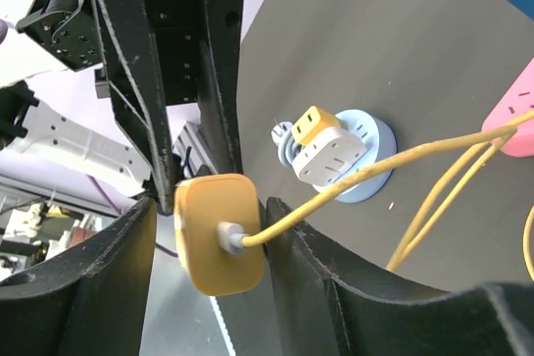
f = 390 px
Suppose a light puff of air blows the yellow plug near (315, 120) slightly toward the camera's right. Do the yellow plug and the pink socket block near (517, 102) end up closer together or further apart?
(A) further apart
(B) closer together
B
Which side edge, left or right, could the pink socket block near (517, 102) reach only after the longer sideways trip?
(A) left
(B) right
A
